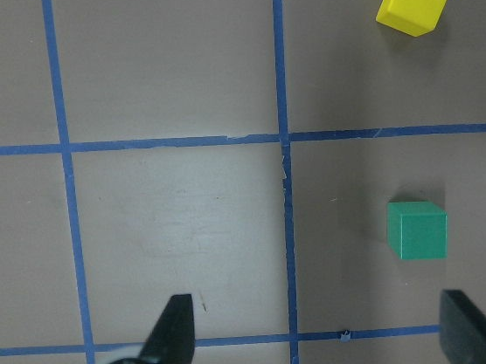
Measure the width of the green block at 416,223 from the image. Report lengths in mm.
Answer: 61 mm.
